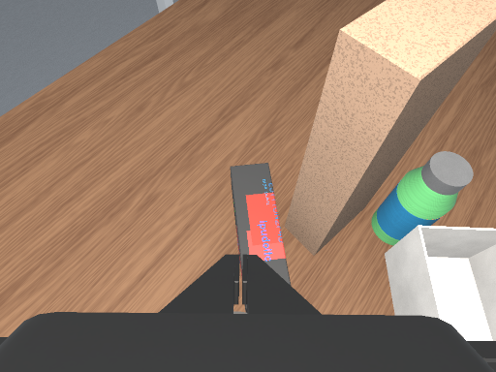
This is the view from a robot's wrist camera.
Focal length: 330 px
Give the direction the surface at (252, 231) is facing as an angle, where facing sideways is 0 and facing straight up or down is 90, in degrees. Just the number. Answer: 90
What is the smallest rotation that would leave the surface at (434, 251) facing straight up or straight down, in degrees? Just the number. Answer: 90
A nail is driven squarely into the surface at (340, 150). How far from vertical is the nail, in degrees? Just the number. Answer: 90
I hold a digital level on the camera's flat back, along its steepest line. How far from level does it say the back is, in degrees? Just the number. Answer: 30
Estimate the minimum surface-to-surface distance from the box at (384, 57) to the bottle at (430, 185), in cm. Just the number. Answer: 1.0
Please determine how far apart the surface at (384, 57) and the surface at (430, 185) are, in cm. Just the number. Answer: 14.5
